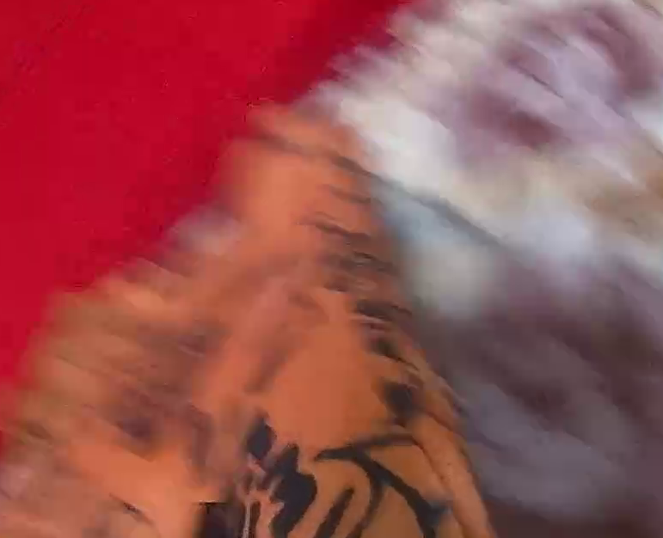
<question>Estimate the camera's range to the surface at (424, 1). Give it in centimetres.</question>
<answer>I'd estimate 36.3 centimetres.</answer>
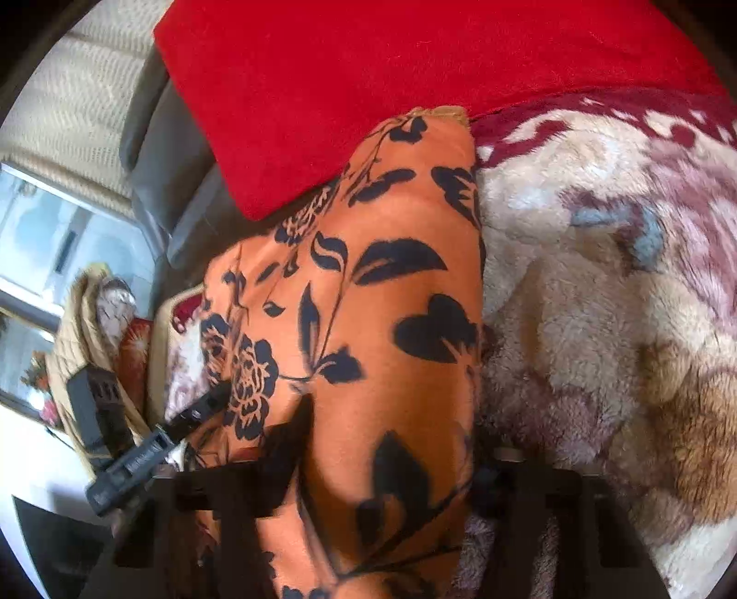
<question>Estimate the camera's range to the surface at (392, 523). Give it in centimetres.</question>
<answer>I'd estimate 6.4 centimetres.</answer>
